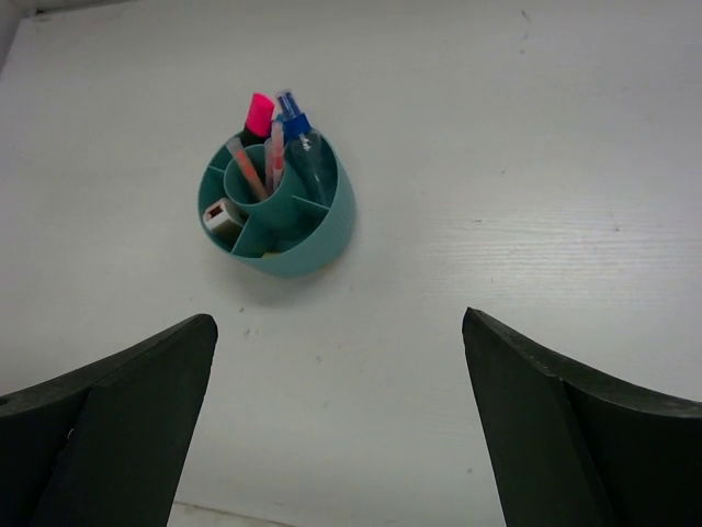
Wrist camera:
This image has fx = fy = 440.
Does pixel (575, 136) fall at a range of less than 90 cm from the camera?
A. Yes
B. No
A

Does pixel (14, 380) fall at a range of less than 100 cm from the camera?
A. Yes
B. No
A

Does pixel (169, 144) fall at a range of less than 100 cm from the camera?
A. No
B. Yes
B

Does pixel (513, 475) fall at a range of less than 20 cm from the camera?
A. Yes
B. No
A

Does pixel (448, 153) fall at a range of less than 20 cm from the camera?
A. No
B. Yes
A

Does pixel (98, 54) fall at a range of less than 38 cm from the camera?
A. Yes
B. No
B

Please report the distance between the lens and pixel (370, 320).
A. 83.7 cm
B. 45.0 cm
B

